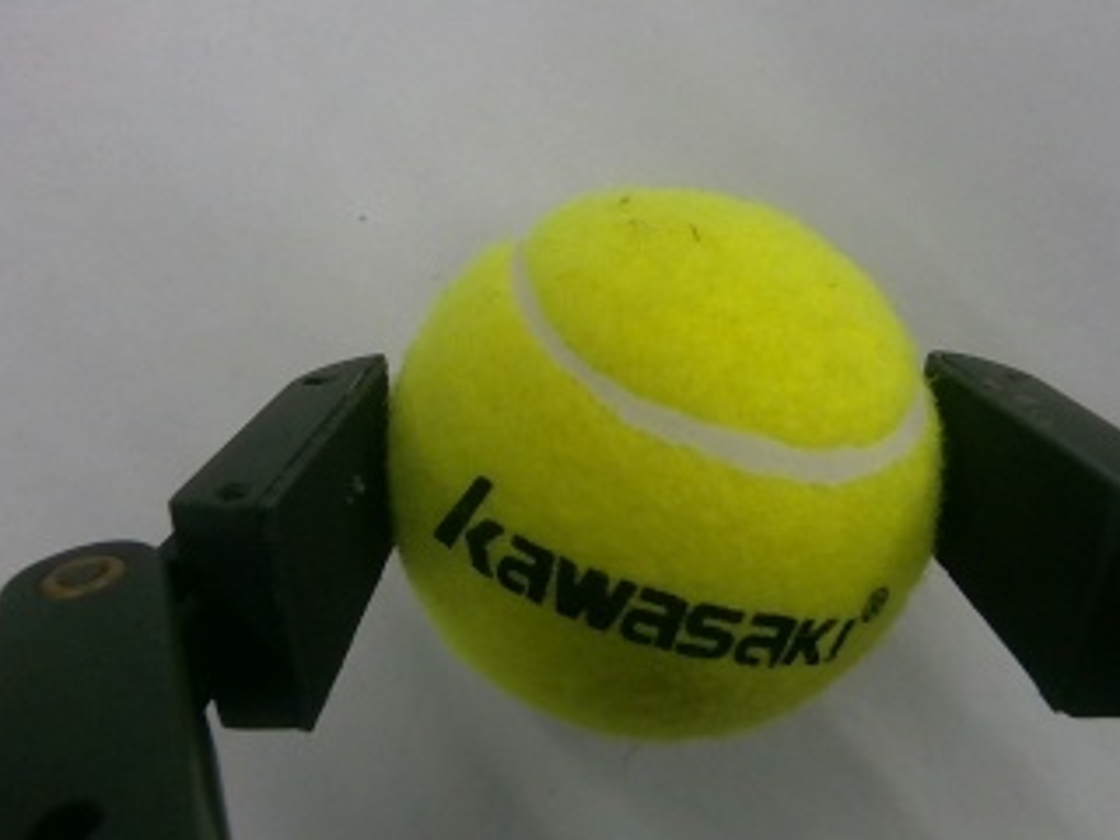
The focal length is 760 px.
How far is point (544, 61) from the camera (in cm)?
13.4
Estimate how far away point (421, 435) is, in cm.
7.9
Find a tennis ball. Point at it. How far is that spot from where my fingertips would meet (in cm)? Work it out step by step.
Where the fingertips would meet: at (661, 463), depth ≈ 11.2 cm
Tennis ball: at (666, 418), depth ≈ 6.8 cm
Forward = object depth − fingertip depth = 6.8 − 11.2 = -4.4 cm
Right of the fingertips ≈ -0.3 cm
Down from the fingertips ≈ -0.7 cm
Straight-line distance = √(forward² + right² + down²) = √((-4.4)² + (-0.3)² + (-0.7)²) = 4.5 cm
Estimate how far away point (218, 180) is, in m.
0.134
